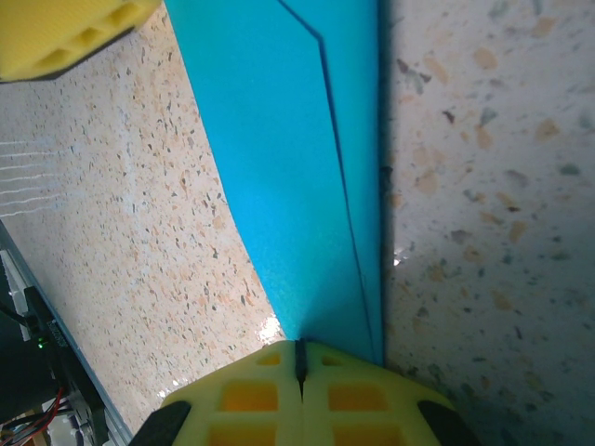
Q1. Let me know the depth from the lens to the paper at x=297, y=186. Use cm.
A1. Approx. 7.6 cm

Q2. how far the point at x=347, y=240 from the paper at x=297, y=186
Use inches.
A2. Approx. 0.6 in

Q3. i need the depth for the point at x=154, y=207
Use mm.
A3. Approx. 138 mm

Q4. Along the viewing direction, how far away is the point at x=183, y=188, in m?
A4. Approx. 0.119 m

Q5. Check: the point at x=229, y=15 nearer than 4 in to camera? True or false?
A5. True

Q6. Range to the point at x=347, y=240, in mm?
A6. Approx. 71 mm

